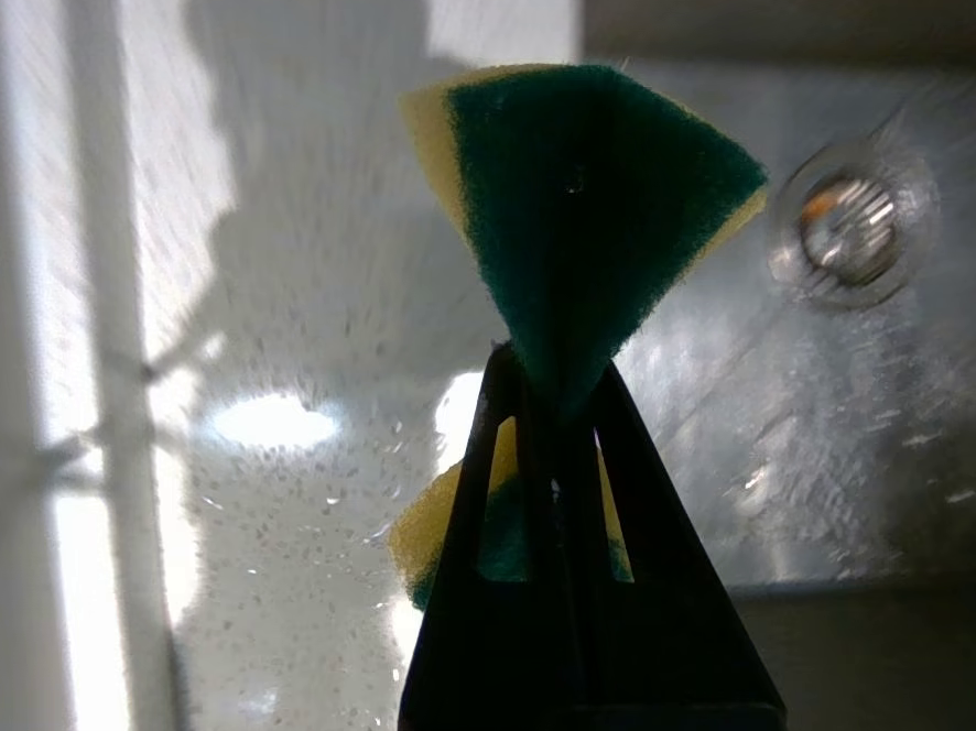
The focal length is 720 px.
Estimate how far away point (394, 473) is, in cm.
28.8
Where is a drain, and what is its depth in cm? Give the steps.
Pixel: (854, 209)
Opposite edges: (795, 292), (913, 154)
Apparent span = sqrt((913 - 795)^2 + (292 - 154)^2) = 182 px
Real span: about 12.8 cm
Depth = focal length * real span / apparent span = 720 * 12.8 / 182 = 50.6 cm
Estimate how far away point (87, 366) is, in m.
0.22
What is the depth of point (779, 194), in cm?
51.5
